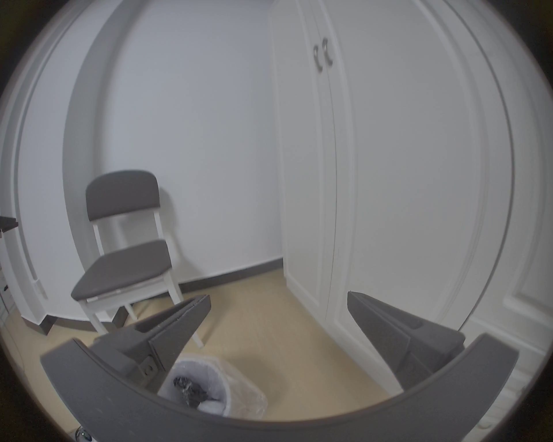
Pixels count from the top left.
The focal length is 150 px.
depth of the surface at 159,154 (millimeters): 647
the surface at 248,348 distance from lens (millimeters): 523
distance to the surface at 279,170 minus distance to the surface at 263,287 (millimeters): -207
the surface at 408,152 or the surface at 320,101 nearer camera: surface at 408,152
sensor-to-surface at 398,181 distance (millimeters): 246
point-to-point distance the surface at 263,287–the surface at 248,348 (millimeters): 427
